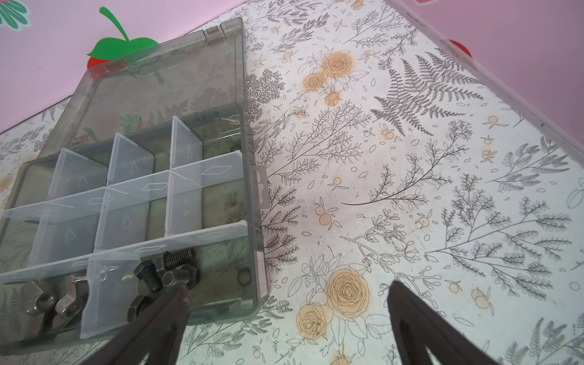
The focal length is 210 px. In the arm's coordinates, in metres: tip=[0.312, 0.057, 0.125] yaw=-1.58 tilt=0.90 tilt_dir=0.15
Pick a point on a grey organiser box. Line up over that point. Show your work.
Grey organiser box: at (140, 181)
Spot straight below the gripper: (312, 287)
Error right in the picture: about -0.170 m
Error up in the picture: about 0.091 m
Picture right, in the arm's axes = (cos(yaw), sin(yaw)) = (cos(-1.58), sin(-1.58)) = (-0.009, -1.000)
Picture up, in the arm's axes = (-sin(yaw), cos(yaw)) = (1.000, -0.009)
Move = error right * picture right + error up * picture up = -0.170 * (-0.009, -1.000) + 0.091 * (1.000, -0.009) = (0.093, 0.169) m
New position = tip + move = (0.312, 0.057) + (0.093, 0.169) = (0.405, 0.226) m
Distance to move = sqrt(0.093^2 + 0.169^2) = 0.193 m
Lined up before the move (within 0.02 m)? 0.193 >= 0.02, so no
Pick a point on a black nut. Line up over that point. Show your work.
Black nut: at (143, 300)
Spot straight below the gripper: (312, 287)
Error right in the picture: about -0.167 m
Error up in the picture: about -0.014 m
Picture right, in the arm's axes = (cos(yaw), sin(yaw)) = (cos(-1.58), sin(-1.58)) = (-0.009, -1.000)
Picture up, in the arm's axes = (-sin(yaw), cos(yaw)) = (1.000, -0.009)
Move = error right * picture right + error up * picture up = -0.167 * (-0.009, -1.000) + (-0.014) * (1.000, -0.009) = (-0.012, 0.167) m
New position = tip + move = (0.312, 0.057) + (-0.012, 0.167) = (0.300, 0.224) m
Distance to move = sqrt((-0.012)^2 + 0.167^2) = 0.167 m
Lined up before the move (within 0.02 m)? 0.167 >= 0.02, so no
